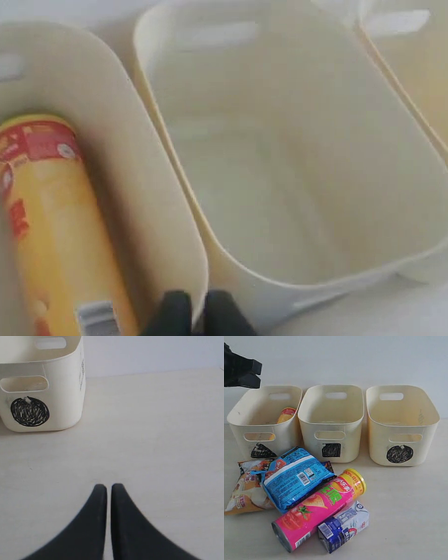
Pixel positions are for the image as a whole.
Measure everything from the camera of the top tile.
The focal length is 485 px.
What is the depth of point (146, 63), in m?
0.362
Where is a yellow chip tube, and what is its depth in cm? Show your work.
Position in the image: (60, 248)
Edges: (16, 259), (107, 236)
Span in the image = √((107 − 16)² + (259 − 236)²) = 94 px
True span ≈ 6.4 cm
Distance = focal length × true span ÷ span in the image = 485 × 6.4 ÷ 94 = 33.0 cm
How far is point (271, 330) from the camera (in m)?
0.407
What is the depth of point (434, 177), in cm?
33.0
